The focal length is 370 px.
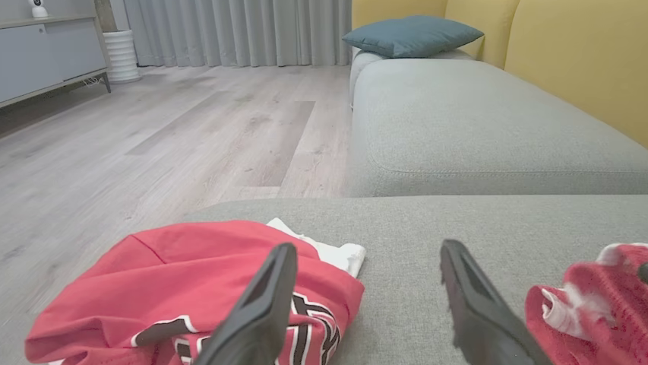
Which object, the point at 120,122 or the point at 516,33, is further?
the point at 120,122

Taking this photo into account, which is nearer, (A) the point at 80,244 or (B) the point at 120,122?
(A) the point at 80,244

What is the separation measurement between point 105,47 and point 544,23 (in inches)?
110.12

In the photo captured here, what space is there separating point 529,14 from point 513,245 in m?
1.30

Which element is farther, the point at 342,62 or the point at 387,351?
the point at 342,62

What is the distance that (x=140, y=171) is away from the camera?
4.966 ft

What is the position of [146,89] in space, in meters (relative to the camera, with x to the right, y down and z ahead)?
(-1.277, -0.667, 2.900)

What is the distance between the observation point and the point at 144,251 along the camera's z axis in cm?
24.5

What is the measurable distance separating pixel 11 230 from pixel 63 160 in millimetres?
581

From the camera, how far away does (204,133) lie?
1.91m

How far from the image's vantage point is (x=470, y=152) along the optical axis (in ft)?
2.03

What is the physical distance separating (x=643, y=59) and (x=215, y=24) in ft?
11.74

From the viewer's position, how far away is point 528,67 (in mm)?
1280

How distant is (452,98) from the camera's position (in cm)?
86.9

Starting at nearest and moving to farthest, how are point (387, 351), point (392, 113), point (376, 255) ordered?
point (387, 351)
point (376, 255)
point (392, 113)

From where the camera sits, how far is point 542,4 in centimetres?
119.8

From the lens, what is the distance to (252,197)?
1267 mm

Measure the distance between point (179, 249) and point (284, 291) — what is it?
0.19 meters

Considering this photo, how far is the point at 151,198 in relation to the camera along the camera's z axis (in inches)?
51.37

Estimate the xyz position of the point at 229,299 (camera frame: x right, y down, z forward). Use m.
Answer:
(-0.051, 0.064, 0.203)

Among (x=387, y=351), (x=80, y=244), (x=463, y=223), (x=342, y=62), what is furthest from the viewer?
(x=342, y=62)

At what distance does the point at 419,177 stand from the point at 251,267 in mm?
425

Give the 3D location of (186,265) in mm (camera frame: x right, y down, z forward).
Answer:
(-85, 51, 236)
